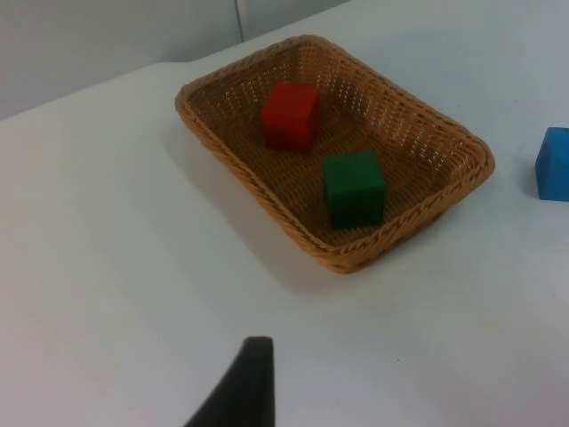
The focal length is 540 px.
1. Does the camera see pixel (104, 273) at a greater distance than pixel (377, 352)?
Yep
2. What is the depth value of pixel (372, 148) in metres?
Maybe 0.575 m.
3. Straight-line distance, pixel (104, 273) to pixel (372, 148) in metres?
It comes to 0.297 m.
